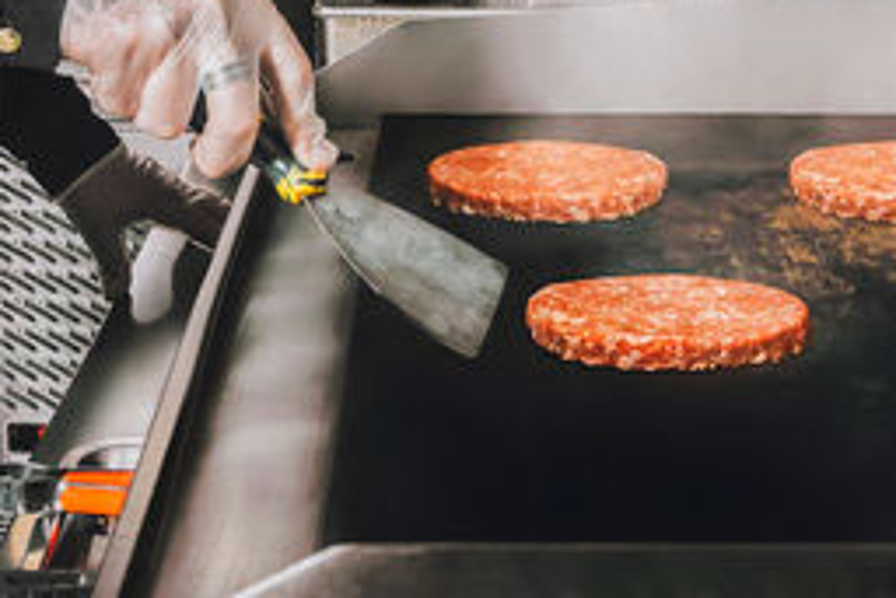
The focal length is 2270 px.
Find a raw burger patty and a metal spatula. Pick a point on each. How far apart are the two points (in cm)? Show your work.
Raw burger patty: at (666, 323), depth ≈ 93.1 cm
Metal spatula: at (393, 250), depth ≈ 94.9 cm
Offset across the image ≈ 11.7 cm
Depth offset = 94.9 − 93.1 = 1.8 cm
Distance = √(offset across the image² + depth offset²) = √(11.7² + 1.8²) = 11.8 cm
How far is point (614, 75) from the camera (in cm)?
125.4
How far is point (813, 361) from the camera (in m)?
0.923
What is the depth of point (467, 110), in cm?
125.4
